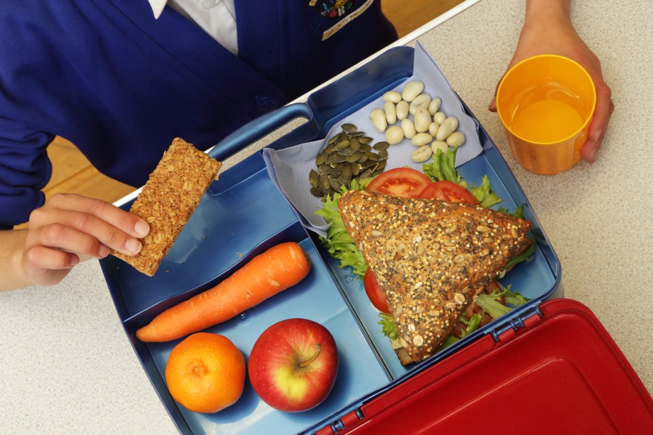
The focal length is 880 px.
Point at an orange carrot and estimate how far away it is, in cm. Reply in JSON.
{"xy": [231, 293], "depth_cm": 72.8}
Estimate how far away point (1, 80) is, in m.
0.748
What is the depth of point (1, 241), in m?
0.794
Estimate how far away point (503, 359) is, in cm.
64.0
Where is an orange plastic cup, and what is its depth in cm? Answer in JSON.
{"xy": [545, 111], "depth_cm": 68.7}
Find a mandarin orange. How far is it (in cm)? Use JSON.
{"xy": [205, 372], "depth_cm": 67.4}
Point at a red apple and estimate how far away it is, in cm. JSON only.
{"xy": [294, 365], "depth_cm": 68.0}
